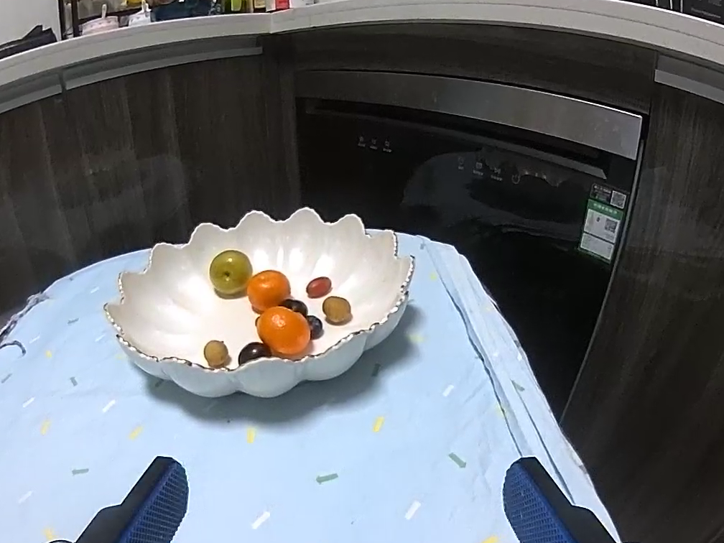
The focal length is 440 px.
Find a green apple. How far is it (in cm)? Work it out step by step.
Pixel: (232, 271)
Edges: (225, 251), (237, 297)
Size in the image = sqrt((237 - 225)**2 + (297 - 251)**2) = 48 px
Physical size ~ 5.1 cm
Depth = focal length * physical size / size in the image = 440 * 5.1 / 48 = 46.8 cm
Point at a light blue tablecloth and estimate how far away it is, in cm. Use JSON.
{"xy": [309, 457], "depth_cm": 30.7}
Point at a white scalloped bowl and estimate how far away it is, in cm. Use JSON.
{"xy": [173, 305], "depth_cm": 44.8}
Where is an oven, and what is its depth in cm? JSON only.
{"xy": [483, 184], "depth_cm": 53.3}
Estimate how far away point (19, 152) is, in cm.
48.3
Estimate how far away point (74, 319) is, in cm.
45.9
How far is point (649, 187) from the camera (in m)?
0.364
